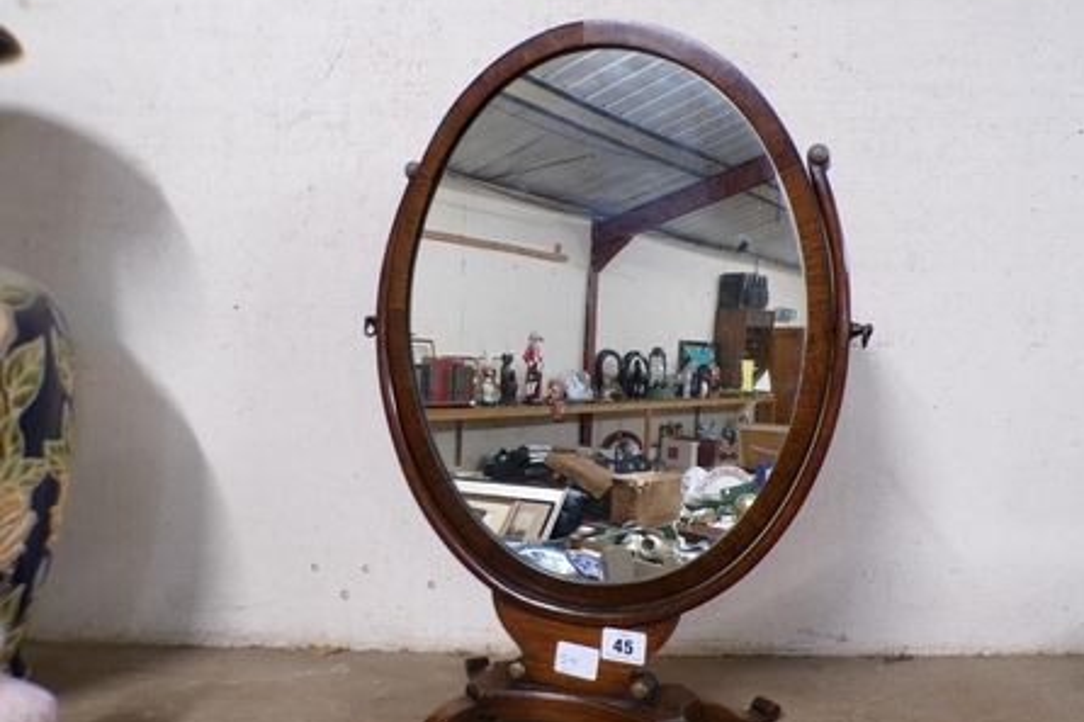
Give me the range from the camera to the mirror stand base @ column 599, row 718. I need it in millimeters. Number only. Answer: 666
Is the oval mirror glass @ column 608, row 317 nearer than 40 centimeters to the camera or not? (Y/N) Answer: N.
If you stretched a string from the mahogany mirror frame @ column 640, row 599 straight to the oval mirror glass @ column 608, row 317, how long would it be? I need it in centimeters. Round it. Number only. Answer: 21
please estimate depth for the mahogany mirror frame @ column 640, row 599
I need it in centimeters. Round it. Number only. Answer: 66
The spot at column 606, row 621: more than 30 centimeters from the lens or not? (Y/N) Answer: Y.
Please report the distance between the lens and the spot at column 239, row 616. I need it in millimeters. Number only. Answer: 883
